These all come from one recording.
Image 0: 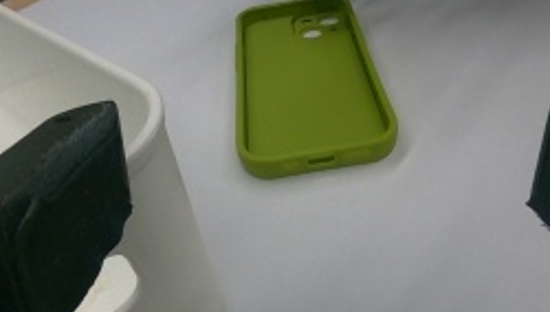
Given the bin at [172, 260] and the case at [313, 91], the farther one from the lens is the case.
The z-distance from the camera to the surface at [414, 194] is 8 inches.
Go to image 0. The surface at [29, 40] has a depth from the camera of 6 inches.
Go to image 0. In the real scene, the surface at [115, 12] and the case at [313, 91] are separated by 8 inches, point to point.
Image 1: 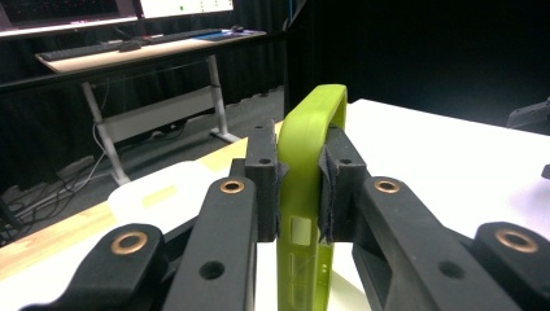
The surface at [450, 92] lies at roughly 42 inches from the camera.
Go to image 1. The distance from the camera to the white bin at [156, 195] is 12 inches.
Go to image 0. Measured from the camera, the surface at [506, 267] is 7 inches away.
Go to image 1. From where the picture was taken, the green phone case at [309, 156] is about 4 inches away.
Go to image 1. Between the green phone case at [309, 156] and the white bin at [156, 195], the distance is 10 inches.
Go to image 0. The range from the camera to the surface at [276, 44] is 12 inches.
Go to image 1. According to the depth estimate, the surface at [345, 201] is 3 inches from the camera.
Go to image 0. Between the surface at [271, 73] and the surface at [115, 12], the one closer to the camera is the surface at [271, 73].
